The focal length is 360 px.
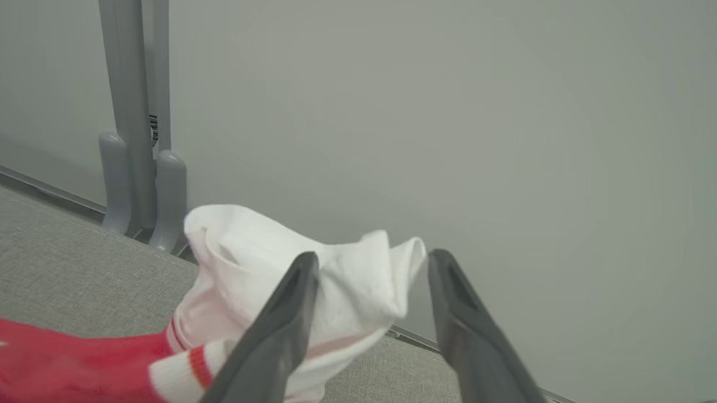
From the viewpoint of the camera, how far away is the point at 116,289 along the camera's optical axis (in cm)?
22.0

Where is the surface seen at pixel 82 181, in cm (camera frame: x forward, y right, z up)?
(56.7, -43.1, 3.0)

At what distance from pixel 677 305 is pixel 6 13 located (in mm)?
923

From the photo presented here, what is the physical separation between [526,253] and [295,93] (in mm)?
354

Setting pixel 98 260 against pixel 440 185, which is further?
pixel 440 185

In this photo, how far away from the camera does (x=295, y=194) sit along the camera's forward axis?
510mm

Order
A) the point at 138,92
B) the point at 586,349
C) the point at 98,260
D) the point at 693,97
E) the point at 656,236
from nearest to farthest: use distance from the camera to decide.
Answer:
1. the point at 98,260
2. the point at 693,97
3. the point at 656,236
4. the point at 138,92
5. the point at 586,349

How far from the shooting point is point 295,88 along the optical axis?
413 mm

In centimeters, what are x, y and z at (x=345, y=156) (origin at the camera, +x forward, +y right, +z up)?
(44.8, -1.6, 5.5)

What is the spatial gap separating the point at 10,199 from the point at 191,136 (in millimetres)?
269

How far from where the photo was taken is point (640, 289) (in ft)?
1.48

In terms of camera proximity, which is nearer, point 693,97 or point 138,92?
point 693,97

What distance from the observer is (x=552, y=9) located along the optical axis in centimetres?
30.5

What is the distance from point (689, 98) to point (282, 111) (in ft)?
1.33

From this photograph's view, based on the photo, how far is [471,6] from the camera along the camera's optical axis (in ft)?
1.05

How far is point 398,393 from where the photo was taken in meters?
0.23

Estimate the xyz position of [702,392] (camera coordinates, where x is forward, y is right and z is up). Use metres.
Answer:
(0.541, 0.581, -0.321)

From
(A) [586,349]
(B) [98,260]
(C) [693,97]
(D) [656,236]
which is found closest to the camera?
(B) [98,260]

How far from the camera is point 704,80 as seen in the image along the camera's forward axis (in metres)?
0.30

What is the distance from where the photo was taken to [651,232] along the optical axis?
398 millimetres

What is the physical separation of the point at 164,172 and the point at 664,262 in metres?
0.68

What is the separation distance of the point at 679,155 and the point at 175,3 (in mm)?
536

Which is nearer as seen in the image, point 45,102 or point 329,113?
point 329,113
